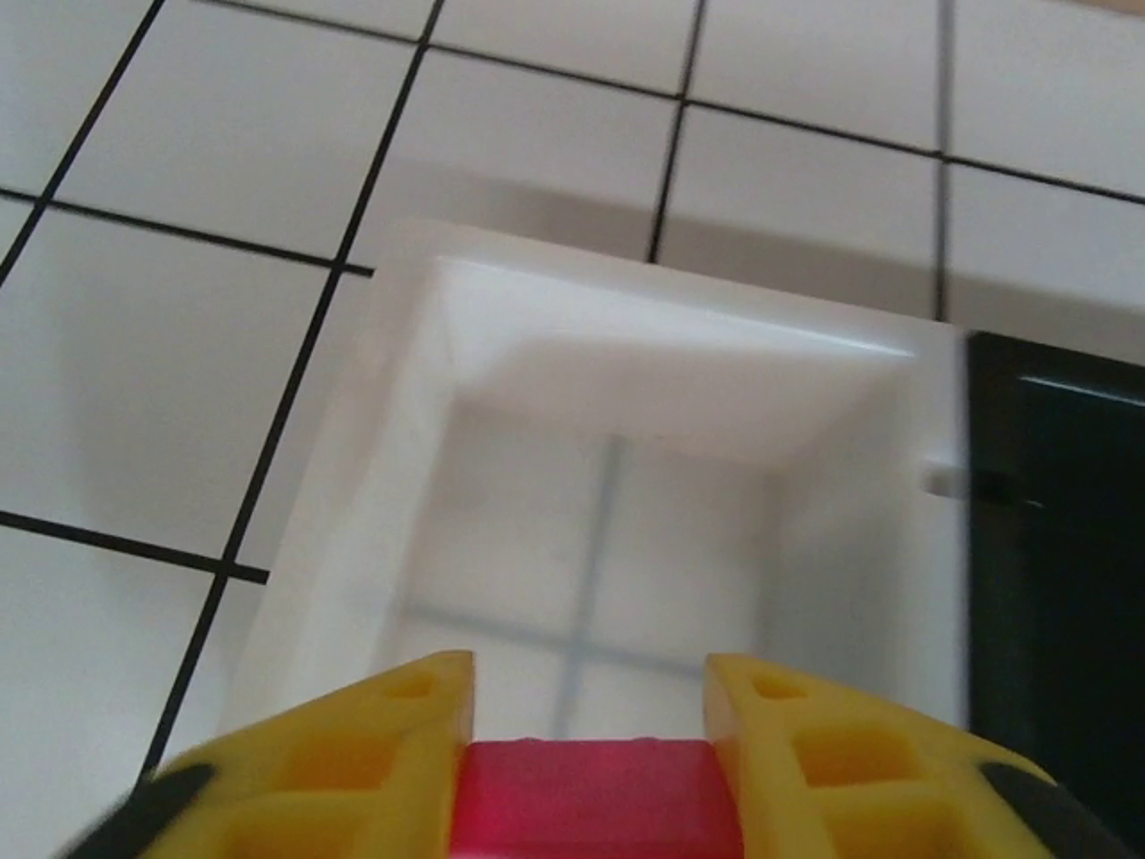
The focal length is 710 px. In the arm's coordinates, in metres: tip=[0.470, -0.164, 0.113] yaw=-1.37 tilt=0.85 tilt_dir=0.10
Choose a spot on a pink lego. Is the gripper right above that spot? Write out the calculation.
Pink lego: at (591, 797)
Spot straight below the gripper: (535, 703)
Error right in the image ≈ 0.001 m
Error up in the image ≈ -0.011 m
Image right, in the arm's axes = (cos(yaw), sin(yaw)) = (cos(-1.37), sin(-1.37)) = (0.199, -0.980)
Image up, in the arm's axes = (-sin(yaw), cos(yaw)) = (0.980, 0.199)
Move = error right × image right + error up × image up = 0.001 × (0.199, -0.980) + (-0.011) × (0.980, 0.199) = (-0.011, -0.003) m
Target = tip + move = (0.470, -0.164) + (-0.011, -0.003) = (0.459, -0.167) m
Length of the move = √((-0.011)² + (-0.003)²) = 0.011 m
Lined up (within 0.02 m)? 0.011 < 0.02, so yes
